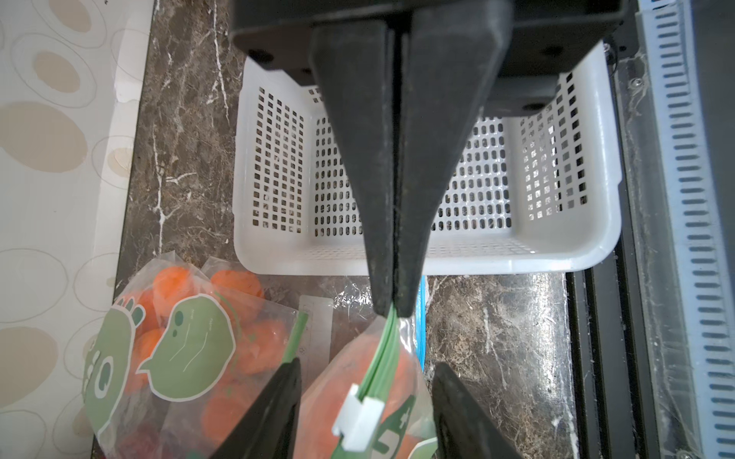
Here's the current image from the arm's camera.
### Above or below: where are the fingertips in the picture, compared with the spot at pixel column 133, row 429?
The fingertips appear above the spot at pixel column 133, row 429 in the picture.

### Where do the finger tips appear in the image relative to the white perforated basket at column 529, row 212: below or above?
The finger tips appear below the white perforated basket at column 529, row 212 in the image.

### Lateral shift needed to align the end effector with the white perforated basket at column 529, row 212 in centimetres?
Close to 18 centimeters right.

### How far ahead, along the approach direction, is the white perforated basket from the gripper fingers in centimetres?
About 20 centimeters, forward only.

